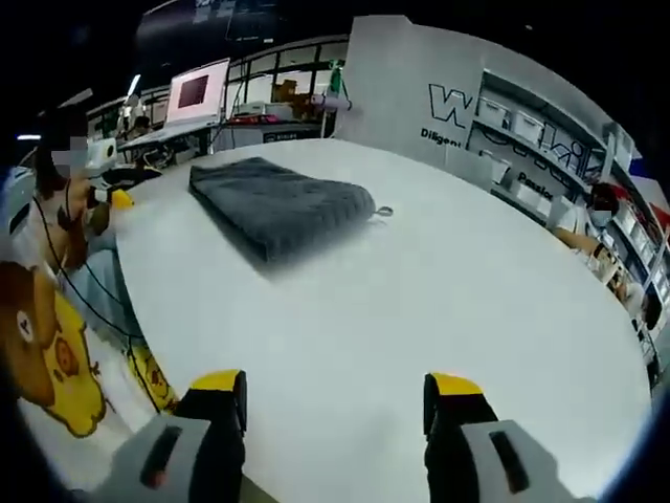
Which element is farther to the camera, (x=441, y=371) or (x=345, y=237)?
(x=345, y=237)

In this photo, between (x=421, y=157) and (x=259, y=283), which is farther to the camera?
(x=421, y=157)

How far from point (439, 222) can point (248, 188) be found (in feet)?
1.150

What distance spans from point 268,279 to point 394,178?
0.519 metres

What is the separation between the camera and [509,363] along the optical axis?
163 mm

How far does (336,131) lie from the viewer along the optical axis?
8.277 ft

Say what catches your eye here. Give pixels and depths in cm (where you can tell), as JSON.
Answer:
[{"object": "screen", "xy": [199, 88]}, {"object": "lettered wall", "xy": [419, 88], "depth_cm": 178.8}, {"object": "table", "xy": [419, 304], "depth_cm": 21.6}]

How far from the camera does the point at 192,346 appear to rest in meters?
0.141

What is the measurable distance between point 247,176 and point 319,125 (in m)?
2.486

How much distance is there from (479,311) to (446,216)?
277 mm

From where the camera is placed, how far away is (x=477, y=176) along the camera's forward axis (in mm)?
1234

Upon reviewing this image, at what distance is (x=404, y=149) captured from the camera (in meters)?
2.328

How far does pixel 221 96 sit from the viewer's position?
48.1 centimetres

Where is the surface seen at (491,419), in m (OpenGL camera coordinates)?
(0.063, -0.061, -0.056)

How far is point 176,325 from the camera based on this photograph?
0.151 m

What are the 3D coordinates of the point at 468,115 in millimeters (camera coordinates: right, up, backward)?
(1495, 1726, -1695)

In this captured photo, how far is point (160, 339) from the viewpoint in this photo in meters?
0.136

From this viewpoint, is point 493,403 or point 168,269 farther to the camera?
point 168,269
